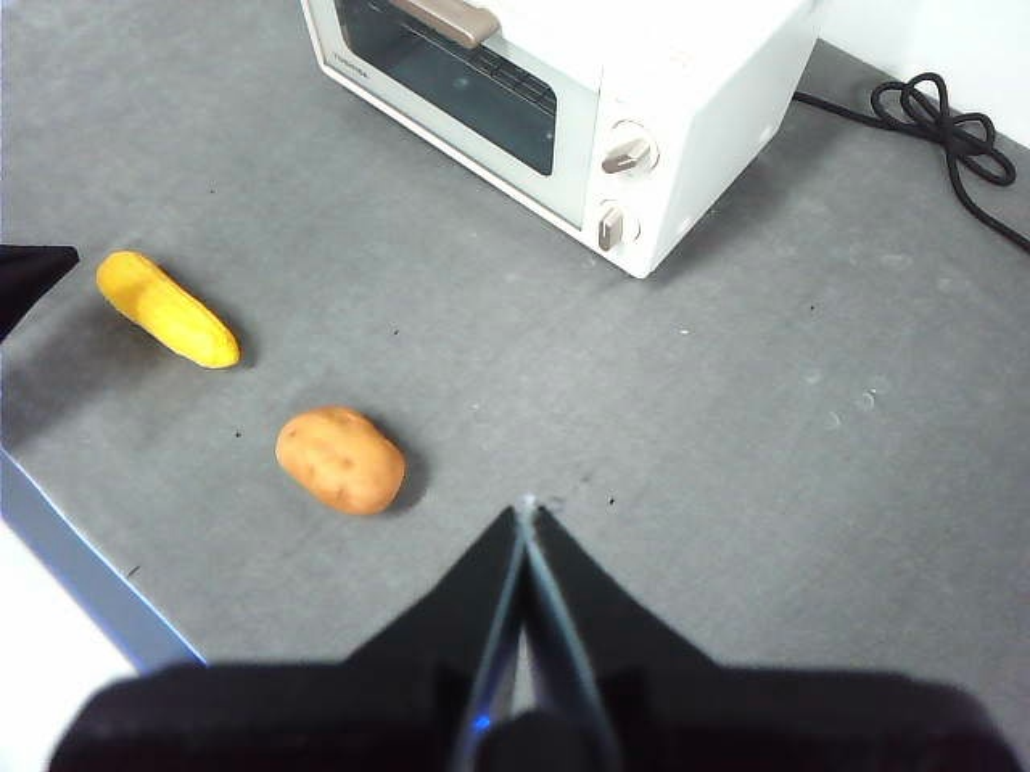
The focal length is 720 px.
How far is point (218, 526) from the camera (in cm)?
50.8
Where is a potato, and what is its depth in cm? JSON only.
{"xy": [330, 449], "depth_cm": 47.9}
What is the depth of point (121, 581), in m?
0.492
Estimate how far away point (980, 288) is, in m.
0.615
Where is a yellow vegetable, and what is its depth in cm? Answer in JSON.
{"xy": [137, 288], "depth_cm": 55.0}
